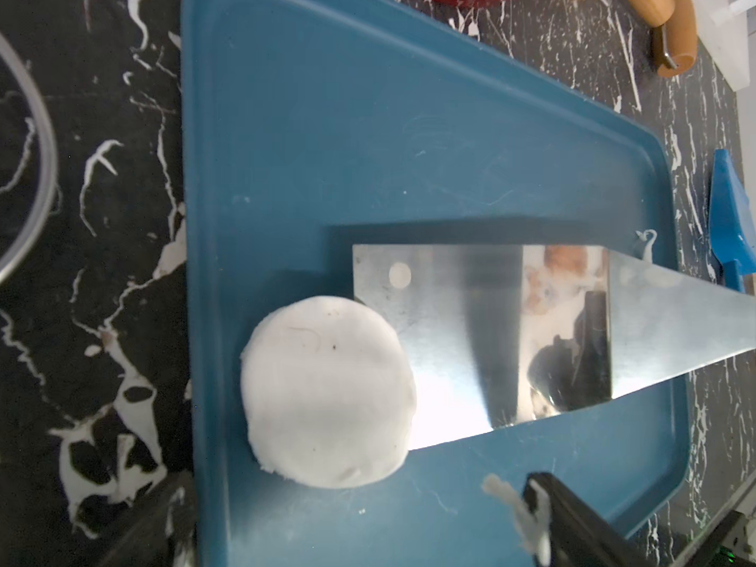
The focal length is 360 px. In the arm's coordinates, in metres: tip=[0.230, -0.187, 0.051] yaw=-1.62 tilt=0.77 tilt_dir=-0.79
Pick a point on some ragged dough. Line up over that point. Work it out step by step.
Ragged dough: at (329, 385)
Going straight down, the gripper lands at: (338, 474)
Offset right in the image ≈ -0.002 m
Offset up in the image ≈ 0.024 m
Image right, in the arm's axes = (cos(yaw), sin(yaw)) = (cos(-1.62), sin(-1.62)) = (-0.049, -0.999)
Image up, in the arm's axes = (-sin(yaw), cos(yaw)) = (0.999, -0.049)
Move = offset right × image right + offset up × image up = -0.002 × (-0.049, -0.999) + 0.024 × (0.999, -0.049) = (0.024, 0.001) m
Goal = tip + move = (0.230, -0.187) + (0.024, 0.001) = (0.254, -0.186) m
Length of the move = √(0.024² + 0.001²) = 0.024 m
Lined up already (within 0.02 m)? 0.024 ≥ 0.02, so no
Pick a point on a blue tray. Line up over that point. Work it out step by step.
Blue tray: at (364, 127)
Going straight down, the gripper lands at: (338, 474)
Offset right in the image ≈ 0.024 m
Offset up in the image ≈ 0.116 m
Image right, in the arm's axes = (cos(yaw), sin(yaw)) = (cos(-1.62), sin(-1.62)) = (-0.049, -0.999)
Image up, in the arm's axes = (-sin(yaw), cos(yaw)) = (0.999, -0.049)
Move = offset right × image right + offset up × image up = 0.024 × (-0.049, -0.999) + 0.116 × (0.999, -0.049) = (0.115, -0.030) m
Goal = tip + move = (0.230, -0.187) + (0.115, -0.030) = (0.345, -0.217) m
Length of the move = √(0.115² + (-0.030)²) = 0.119 m
Lined up already (within 0.02 m)? 0.119 ≥ 0.02, so no
